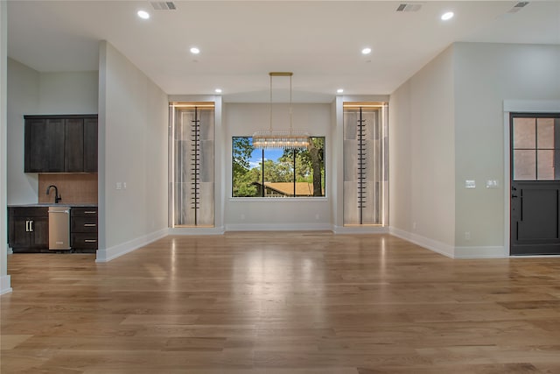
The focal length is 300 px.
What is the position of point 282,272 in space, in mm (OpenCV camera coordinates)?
(30, 1190, 4203)

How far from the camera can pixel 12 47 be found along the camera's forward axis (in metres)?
5.24

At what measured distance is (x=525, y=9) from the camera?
4113mm

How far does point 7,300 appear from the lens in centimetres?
313

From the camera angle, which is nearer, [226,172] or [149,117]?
[149,117]

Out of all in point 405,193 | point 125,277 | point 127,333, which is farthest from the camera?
point 405,193

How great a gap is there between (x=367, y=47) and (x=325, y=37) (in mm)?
897

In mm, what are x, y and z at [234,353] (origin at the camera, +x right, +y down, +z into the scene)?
(-314, 1160, 2113)

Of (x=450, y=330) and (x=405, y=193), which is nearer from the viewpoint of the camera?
(x=450, y=330)

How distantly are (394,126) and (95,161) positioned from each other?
22.6ft

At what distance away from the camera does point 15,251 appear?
559cm

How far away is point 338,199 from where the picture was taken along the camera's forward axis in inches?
316

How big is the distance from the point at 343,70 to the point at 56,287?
6.00m

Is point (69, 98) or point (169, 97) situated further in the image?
point (169, 97)

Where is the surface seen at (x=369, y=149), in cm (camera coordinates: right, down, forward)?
(249, -104, 840)

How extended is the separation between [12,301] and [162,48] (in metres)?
4.22

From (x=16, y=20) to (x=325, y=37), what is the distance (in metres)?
4.54

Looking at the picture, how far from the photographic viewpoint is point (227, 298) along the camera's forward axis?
320 cm

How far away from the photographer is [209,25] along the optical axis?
14.7 feet

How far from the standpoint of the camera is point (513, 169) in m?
5.14

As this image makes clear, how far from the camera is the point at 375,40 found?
4.95 meters

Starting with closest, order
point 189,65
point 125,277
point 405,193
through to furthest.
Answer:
point 125,277 < point 189,65 < point 405,193

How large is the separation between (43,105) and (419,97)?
7786 millimetres
